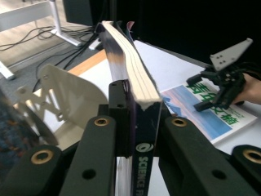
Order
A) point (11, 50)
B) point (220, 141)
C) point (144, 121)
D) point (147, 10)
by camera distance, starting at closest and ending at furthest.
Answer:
point (144, 121)
point (220, 141)
point (147, 10)
point (11, 50)

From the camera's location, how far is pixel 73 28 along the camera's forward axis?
2.196 metres

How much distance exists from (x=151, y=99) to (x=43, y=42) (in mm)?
2234

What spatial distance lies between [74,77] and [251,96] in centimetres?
39.3

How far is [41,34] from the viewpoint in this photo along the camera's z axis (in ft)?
6.788

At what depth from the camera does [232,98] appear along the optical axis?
0.411m

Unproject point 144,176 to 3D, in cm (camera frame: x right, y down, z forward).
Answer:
(0.6, 3.5, 8.0)

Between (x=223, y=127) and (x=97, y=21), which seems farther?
(x=97, y=21)

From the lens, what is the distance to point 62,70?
29.9cm

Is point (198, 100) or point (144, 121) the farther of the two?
point (198, 100)

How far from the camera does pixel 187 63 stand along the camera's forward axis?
0.628m

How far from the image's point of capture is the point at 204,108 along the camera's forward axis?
0.434m

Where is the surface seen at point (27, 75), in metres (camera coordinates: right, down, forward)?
(-0.934, -0.203, 1.535)

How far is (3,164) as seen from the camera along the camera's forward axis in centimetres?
16.3

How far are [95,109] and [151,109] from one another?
27.0 centimetres

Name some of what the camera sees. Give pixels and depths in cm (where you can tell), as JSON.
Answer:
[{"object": "metal book stand", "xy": [64, 89], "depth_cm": 33.6}, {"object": "pale page block", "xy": [130, 61]}]

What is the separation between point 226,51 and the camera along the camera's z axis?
15.98 inches

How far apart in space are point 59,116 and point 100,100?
16.2cm
